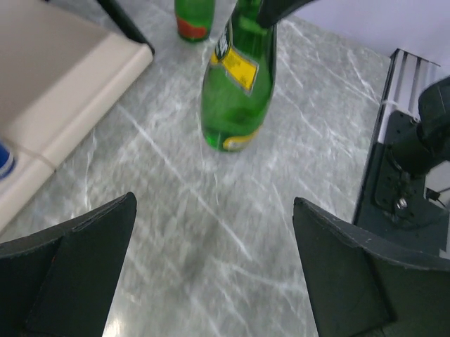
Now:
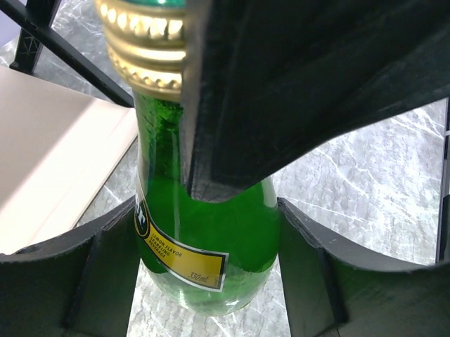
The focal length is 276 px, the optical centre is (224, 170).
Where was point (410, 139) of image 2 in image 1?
[356, 102]
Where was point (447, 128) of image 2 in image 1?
[383, 99]
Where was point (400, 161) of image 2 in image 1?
[347, 115]
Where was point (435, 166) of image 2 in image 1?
[371, 122]
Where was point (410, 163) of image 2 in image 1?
[354, 118]
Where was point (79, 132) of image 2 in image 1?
[97, 56]
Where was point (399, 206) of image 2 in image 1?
[342, 144]
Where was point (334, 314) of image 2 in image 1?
on the gripper
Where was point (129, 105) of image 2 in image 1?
[141, 41]
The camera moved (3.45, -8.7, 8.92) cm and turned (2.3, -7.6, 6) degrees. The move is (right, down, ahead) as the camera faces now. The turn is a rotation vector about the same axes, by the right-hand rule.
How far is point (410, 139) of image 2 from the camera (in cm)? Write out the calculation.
Match in image 1: (356, 102)
Lens distortion: small
Corrected for the turn = (356, 102) rotated by (-2.3, 7.6, -6) degrees = (394, 93)
Parallax in y = 93 - 139 = -46 px
Pixels from centre = 93 - 170 = -77 px
Depth = (focal length * move down - pixels from centre * move ahead) / parallax = (276 * (-8.7) - (-77) * 8.92) / (-46) = (-2401.2 - (-686.84)) / (-46) = -1714.36 / (-46) = 37.3 cm
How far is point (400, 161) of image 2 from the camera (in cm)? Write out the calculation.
Match in image 1: (347, 115)
Lens distortion: small
Corrected for the turn = (347, 115) rotated by (-2.3, 7.6, -6) degrees = (386, 108)
Parallax in y = 108 - 161 = -53 px
Pixels from centre = 108 - 170 = -62 px
Depth = (focal length * move down - pixels from centre * move ahead) / parallax = (276 * (-8.7) - (-62) * 8.92) / (-53) = (-2401.2 - (-553.04)) / (-53) = -1848.16 / (-53) = 34.9 cm
